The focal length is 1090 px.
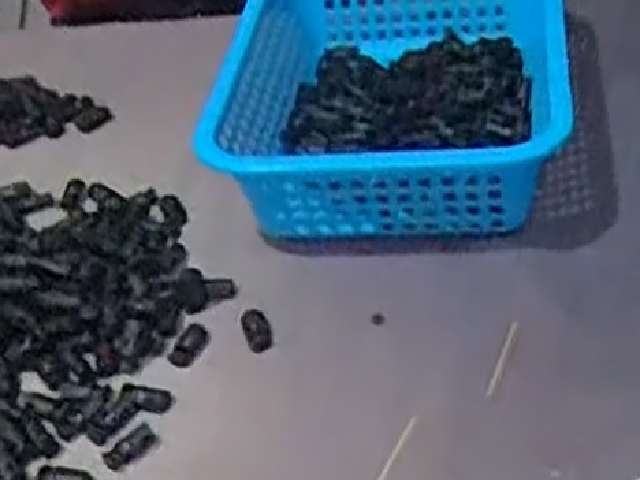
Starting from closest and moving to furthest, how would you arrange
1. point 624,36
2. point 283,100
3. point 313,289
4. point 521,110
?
point 313,289 → point 521,110 → point 283,100 → point 624,36

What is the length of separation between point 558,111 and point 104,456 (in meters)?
0.32

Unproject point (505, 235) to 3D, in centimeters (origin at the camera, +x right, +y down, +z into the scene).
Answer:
(11.3, -0.3, 65.9)

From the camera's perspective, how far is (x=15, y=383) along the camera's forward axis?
611mm

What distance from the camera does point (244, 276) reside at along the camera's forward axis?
2.135ft

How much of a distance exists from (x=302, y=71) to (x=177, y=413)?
32.7 cm

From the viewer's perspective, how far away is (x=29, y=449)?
22.51 inches

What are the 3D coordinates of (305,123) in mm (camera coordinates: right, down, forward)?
(-10, -79, 747)

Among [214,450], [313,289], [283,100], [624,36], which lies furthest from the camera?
[624,36]

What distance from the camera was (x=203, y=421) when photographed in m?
0.57

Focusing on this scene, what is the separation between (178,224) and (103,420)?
0.17 meters

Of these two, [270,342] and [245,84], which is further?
[245,84]

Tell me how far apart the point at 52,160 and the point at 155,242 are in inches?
5.36

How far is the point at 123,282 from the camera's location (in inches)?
25.67

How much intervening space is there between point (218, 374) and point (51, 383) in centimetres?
9.3

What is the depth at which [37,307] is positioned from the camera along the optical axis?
0.63 m

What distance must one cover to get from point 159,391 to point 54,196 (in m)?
0.22

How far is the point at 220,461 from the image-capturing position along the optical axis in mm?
554

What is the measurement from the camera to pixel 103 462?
22.11 inches

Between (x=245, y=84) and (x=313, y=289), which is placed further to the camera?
(x=245, y=84)

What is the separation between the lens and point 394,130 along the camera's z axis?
2.404 feet

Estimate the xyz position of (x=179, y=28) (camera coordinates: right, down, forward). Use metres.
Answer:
(-0.125, -0.190, 0.989)

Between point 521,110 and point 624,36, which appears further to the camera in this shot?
point 624,36
